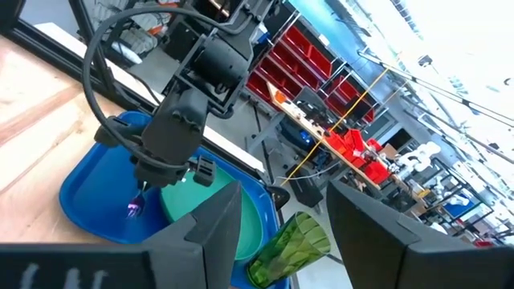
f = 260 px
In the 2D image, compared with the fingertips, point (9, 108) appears higher.
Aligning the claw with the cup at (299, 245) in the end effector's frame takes 6 cm right and 26 cm down.
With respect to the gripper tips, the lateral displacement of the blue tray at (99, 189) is 26 cm left.
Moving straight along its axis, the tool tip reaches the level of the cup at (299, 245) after 26 cm.
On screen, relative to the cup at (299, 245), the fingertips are higher.
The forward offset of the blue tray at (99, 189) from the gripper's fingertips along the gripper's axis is 26 cm.
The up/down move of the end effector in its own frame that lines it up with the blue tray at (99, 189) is 15 cm down.
